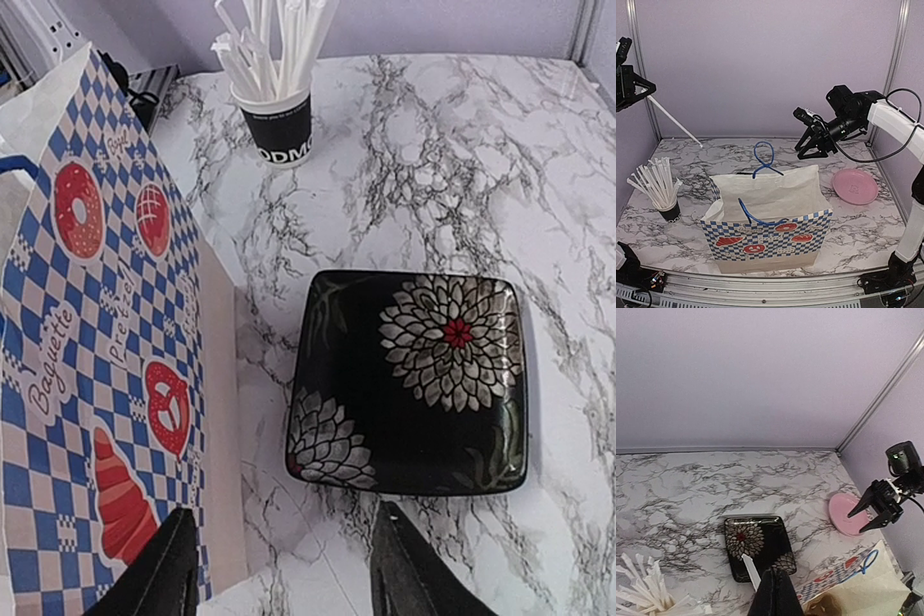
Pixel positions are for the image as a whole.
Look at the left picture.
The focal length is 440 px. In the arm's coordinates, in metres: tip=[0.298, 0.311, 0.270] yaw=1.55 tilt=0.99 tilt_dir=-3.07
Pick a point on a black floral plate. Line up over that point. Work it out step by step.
Black floral plate: at (412, 385)
Going straight down, the gripper lands at: (328, 536)
Gap right in the picture ≈ 0.077 m
Gap up in the picture ≈ 0.119 m
Picture right, in the arm's axes = (cos(yaw), sin(yaw)) = (cos(1.55), sin(1.55)) = (0.021, 1.000)
Picture up, in the arm's axes = (-sin(yaw), cos(yaw)) = (-1.000, 0.021)
Move = gap right · picture right + gap up · picture up = 0.077 · (0.021, 1.000) + 0.119 · (-1.000, 0.021) = (-0.117, 0.079) m
New position = tip + move = (0.298, 0.311) + (-0.117, 0.079) = (0.181, 0.390) m
Distance to move = √((-0.117)² + 0.079²) = 0.141 m
Lined up before the move (within 0.02 m)? 0.141 ≥ 0.02, so no
